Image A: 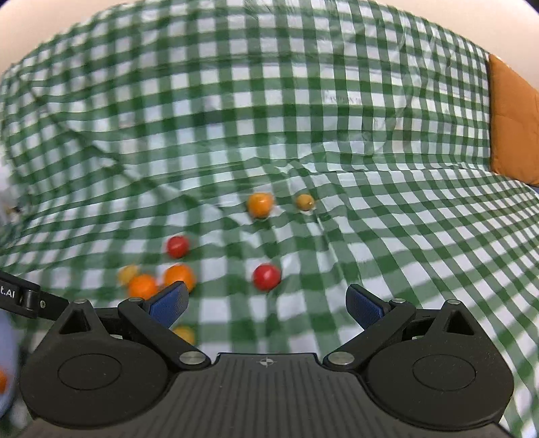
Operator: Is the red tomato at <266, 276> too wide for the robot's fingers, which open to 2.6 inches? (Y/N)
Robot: N
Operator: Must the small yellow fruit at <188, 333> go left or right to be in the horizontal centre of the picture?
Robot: Right
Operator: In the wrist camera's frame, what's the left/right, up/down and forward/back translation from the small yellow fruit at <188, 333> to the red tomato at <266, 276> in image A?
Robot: 3.0 inches right, 1.9 inches up and 2.2 inches forward
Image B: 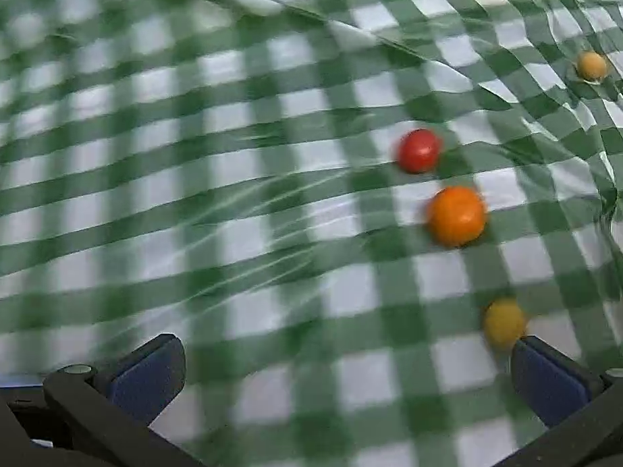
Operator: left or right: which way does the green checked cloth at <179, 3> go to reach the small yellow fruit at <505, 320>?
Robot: Right
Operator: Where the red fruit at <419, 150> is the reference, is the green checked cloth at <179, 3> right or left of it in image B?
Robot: Left
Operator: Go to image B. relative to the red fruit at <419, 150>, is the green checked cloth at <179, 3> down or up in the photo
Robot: Up
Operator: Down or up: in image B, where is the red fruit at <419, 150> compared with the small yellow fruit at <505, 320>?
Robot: Up
